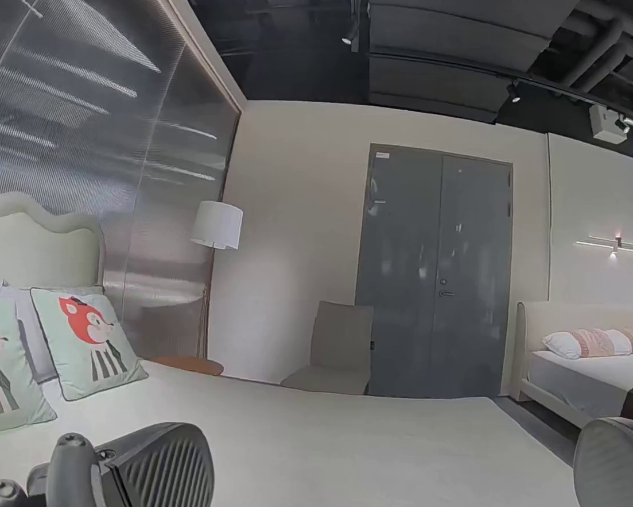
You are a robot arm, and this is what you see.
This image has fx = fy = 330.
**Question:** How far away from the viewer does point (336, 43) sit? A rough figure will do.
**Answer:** 319 cm or so.

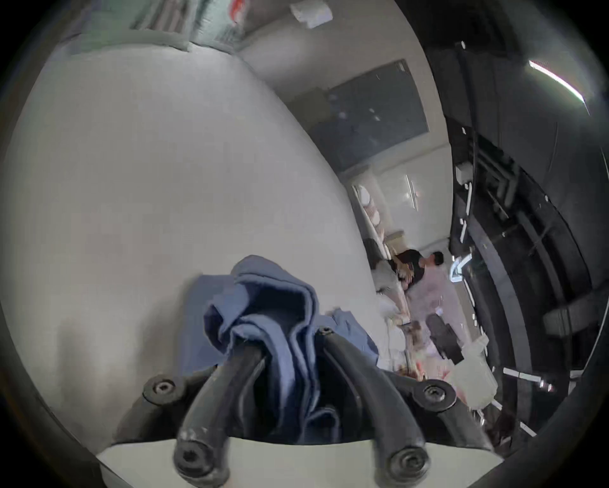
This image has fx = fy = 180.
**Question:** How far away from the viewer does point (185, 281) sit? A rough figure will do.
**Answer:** 16 cm or so.

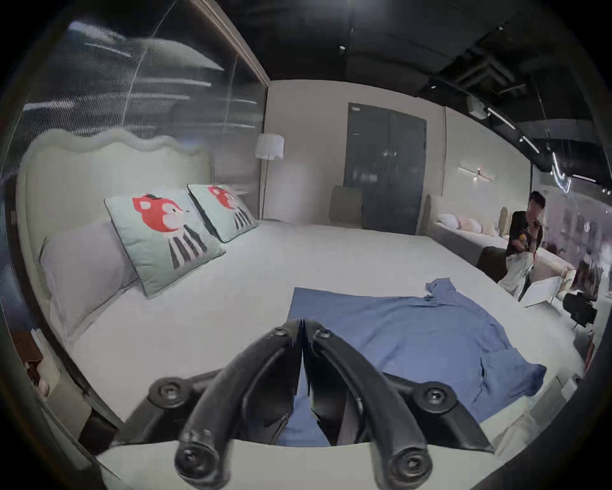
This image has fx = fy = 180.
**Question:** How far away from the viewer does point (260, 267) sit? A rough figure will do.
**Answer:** 67 cm or so.

